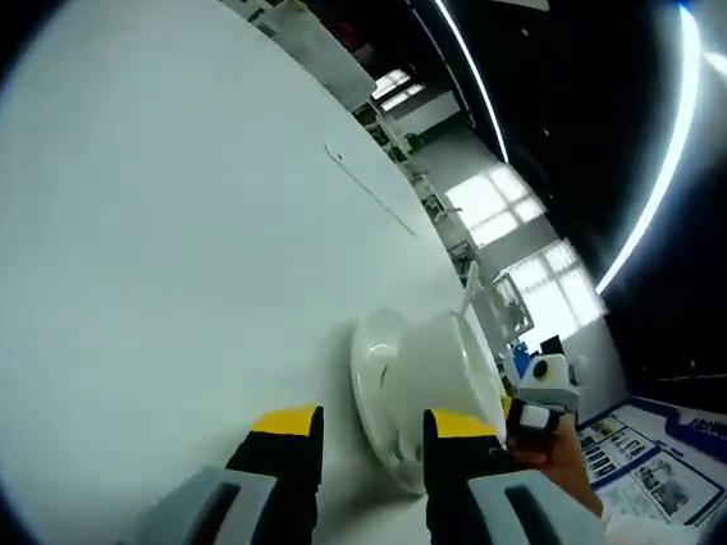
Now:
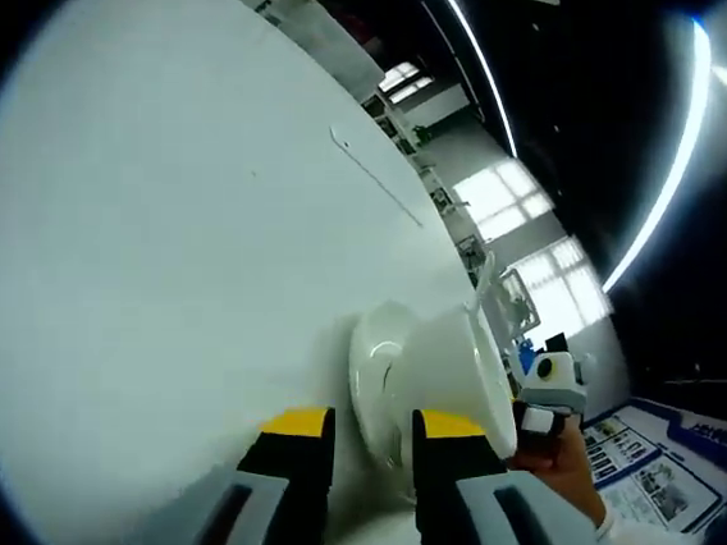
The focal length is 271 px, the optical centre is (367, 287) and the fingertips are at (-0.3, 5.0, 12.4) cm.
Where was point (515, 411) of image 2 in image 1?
[510, 408]
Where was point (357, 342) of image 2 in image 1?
[357, 346]
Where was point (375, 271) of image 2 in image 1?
[370, 280]
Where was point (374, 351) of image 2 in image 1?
[370, 353]
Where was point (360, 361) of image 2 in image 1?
[359, 364]
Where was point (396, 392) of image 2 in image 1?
[393, 392]
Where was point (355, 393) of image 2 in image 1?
[357, 395]
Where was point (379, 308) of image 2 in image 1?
[375, 314]
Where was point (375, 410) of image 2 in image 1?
[375, 410]
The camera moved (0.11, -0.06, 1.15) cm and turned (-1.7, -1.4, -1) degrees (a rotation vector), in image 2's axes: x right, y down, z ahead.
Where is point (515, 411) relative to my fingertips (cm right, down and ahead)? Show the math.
In image 1: (510, 408)
Lens distortion: too large to triangulate
Depth by eye ≈ 19.2 cm
Right of the camera ≈ 12.8 cm
Down from the camera ≈ 10.7 cm
Offset = (right, down, depth) − fingertips = (12.8, 10.7, 19.2) − (-0.3, 5.0, 12.4) = (13.1, 5.7, 6.8) cm
Is that point where the fingertips would close? no
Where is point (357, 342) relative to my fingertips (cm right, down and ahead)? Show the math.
In image 1: (357, 346)
Lens distortion: small
Corrected for the turn = (357, 346) rotated by (1.7, 1.4, 1) degrees = (363, 337)
Disparity in x = 363 − 357 = 6 px, too small to triangulate
Depth by eye ≈ 14.9 cm
Right of the camera = (x − centre x) × depth / focal length = (357 − 367) × 14.9 / 271 = -0.5 cm
Down from the camera = (y − centre y) × depth / focal length = (342 − 287) × 14.9 / 271 = 3.0 cm
Offset = (right, down, depth) − fingertips = (-0.5, 3.0, 14.9) − (-0.3, 5.0, 12.4) = (-0.2, -2.0, 2.5) cm
Is that point where the fingertips would close? no
